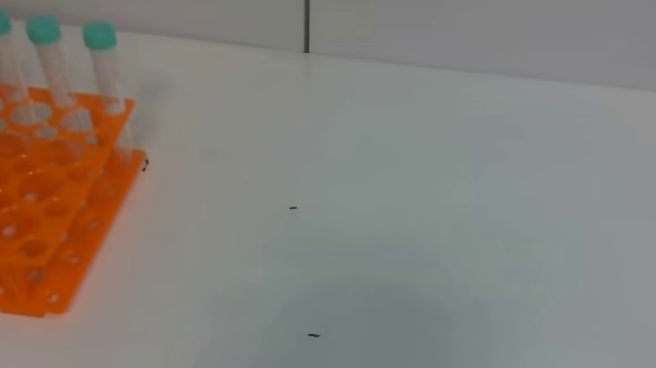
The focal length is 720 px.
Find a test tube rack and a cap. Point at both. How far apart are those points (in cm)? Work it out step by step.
Test tube rack: at (63, 178), depth ≈ 47.6 cm
Cap: at (41, 28), depth ≈ 46.3 cm
Difference in the image plane ≈ 9.4 cm
Depth difference = 47.6 - 46.3 = 1.3 cm
Straight-line distance = √(difference in the image plane² + depth difference²) = √(9.4² + 1.3²) = 9.5 cm
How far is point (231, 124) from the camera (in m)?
0.617
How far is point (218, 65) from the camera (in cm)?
67.7
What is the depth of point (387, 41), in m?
0.693
